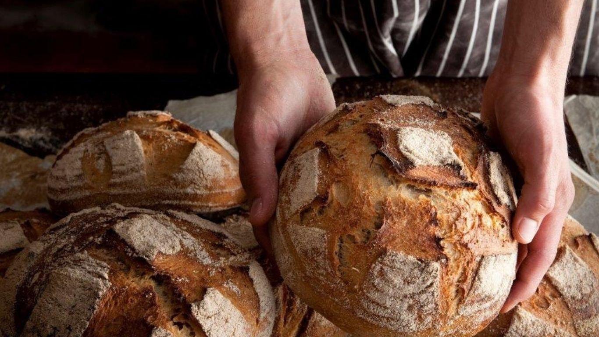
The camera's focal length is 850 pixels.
The round bread loaf seen at (147, 167) — depth?
[A] 3931 mm
[B] 930 mm
[C] 1912 mm
[B] 930 mm
need distance the point at (97, 157) to the point at (497, 237)
[A] 916 mm
[B] 442 mm
[C] 213 mm
[D] 1897 mm
[B] 442 mm
How much distance separates the camera from the point at (497, 237)?
[A] 1103 mm
[B] 775 mm
[C] 1572 mm
[D] 2239 mm
[B] 775 mm
Compared with the point at (268, 189), is the point at (55, 136) farther from the camera?
[A] No
[B] Yes
[B] Yes
How much distance separates the camera from the point at (97, 157)?
[A] 1907 mm
[B] 938 mm
[B] 938 mm
Say how far the round bread loaf seen at (147, 167) is from the point at (268, 189).
[A] 83 mm
[B] 350 mm
[C] 171 mm
[C] 171 mm
